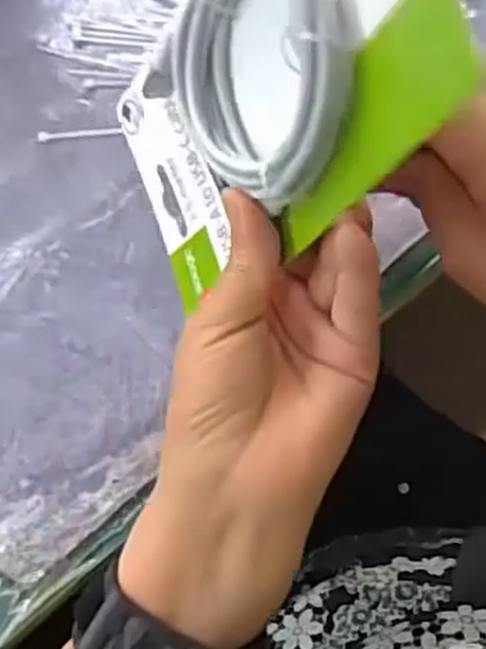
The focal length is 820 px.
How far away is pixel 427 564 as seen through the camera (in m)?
0.440

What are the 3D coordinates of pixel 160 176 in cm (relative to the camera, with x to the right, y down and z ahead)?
(-3.3, -6.0, 35.1)

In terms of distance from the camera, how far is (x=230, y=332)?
295 mm

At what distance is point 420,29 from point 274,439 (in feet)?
0.473

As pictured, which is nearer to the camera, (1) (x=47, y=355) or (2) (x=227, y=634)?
(2) (x=227, y=634)

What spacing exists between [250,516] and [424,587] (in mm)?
168

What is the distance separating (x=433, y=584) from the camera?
0.417m

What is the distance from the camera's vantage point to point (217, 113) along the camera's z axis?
0.302m

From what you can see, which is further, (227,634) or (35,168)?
(35,168)

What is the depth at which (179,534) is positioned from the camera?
0.297 m

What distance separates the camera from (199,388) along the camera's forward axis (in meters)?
0.292

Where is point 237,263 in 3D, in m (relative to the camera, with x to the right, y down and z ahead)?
(-0.001, -0.021, 0.296)

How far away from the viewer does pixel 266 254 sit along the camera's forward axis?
11.58 inches

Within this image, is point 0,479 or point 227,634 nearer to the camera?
point 227,634

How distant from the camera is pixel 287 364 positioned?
1.022ft

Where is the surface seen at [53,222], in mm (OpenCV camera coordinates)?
(-92, -48, 421)

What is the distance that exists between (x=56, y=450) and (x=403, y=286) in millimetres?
186

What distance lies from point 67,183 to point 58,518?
6.45 inches

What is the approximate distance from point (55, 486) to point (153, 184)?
0.490 feet

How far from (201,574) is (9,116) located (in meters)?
0.257

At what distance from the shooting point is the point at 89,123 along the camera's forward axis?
431 mm
